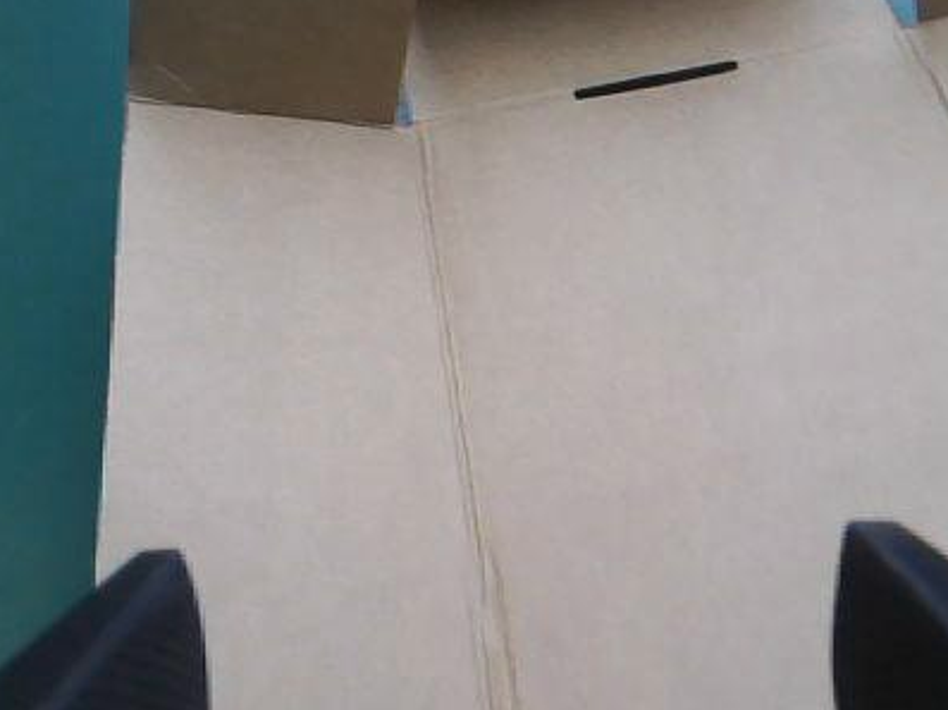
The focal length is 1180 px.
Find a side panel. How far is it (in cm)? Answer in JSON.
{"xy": [294, 515], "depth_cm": 34.1}
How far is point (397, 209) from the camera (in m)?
0.41
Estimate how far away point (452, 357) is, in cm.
36.8
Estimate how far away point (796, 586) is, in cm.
31.2
